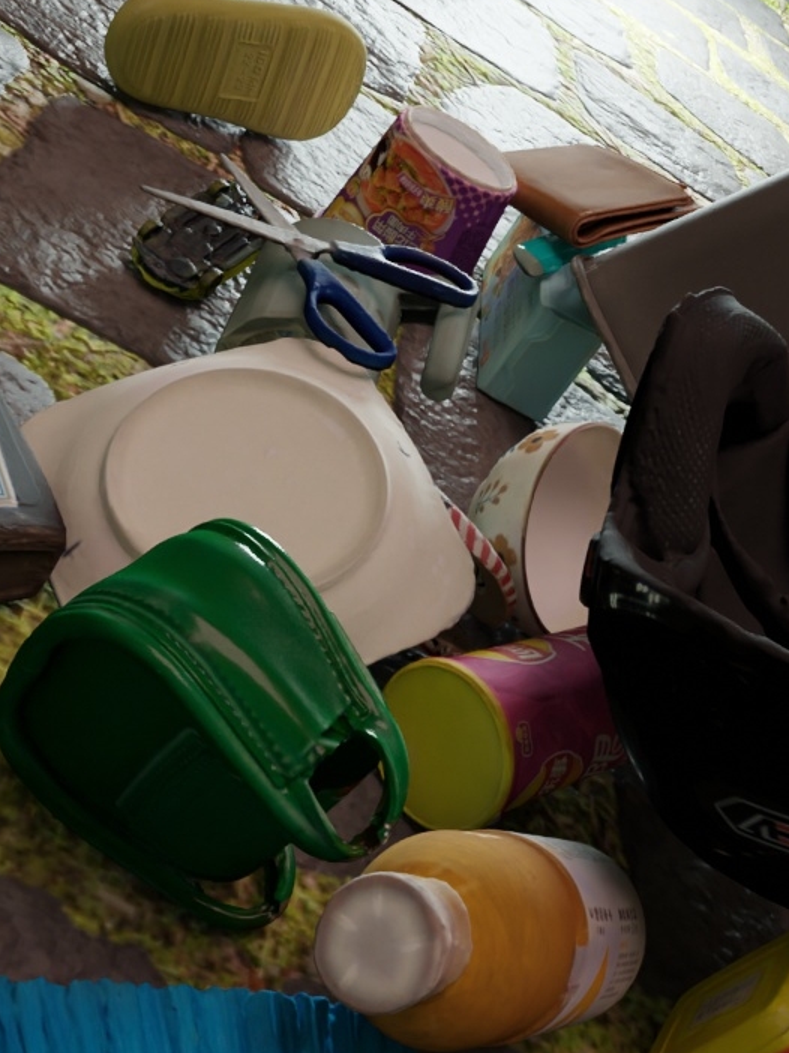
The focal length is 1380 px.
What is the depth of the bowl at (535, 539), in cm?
70.0
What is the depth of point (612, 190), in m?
0.883
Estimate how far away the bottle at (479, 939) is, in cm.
45.1
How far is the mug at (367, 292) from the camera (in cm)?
69.7
